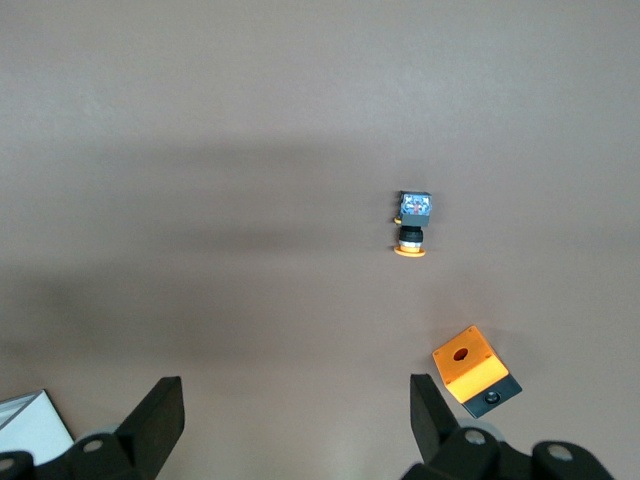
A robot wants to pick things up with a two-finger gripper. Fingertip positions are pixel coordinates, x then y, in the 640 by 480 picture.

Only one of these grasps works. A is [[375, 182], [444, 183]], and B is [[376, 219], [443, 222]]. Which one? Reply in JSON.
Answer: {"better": "B", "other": "slips"}

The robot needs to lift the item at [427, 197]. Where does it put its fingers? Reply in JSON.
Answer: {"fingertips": [[386, 219], [432, 222]]}

